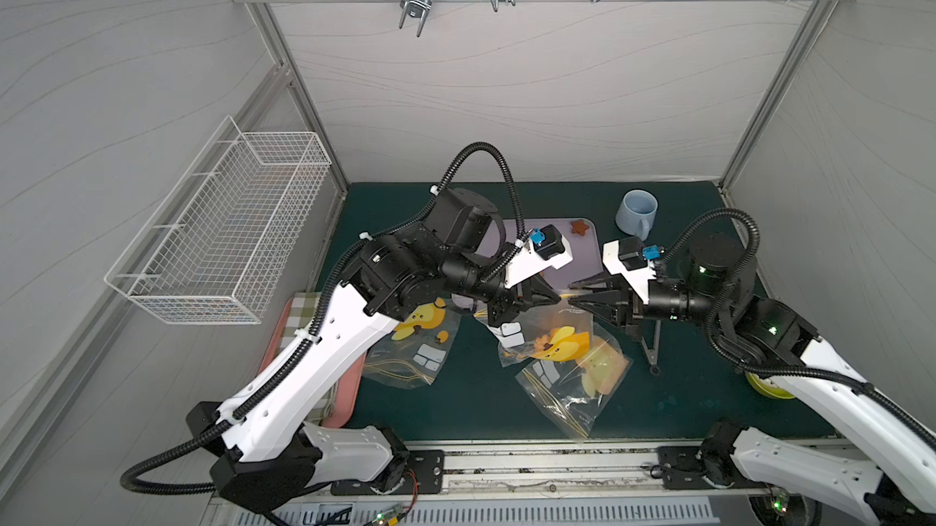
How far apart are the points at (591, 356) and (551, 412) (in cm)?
14.9
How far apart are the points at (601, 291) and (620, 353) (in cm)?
35.6
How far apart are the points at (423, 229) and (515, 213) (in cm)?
11.0
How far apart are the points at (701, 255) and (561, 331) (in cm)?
25.7
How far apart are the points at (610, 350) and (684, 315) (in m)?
0.407
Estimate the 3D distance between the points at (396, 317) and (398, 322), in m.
0.012
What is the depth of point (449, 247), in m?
0.447
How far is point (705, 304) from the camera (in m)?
0.510
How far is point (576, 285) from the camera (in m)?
0.583
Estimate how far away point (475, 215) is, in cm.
45.9
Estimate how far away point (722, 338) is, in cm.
48.2
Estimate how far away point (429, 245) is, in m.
0.465
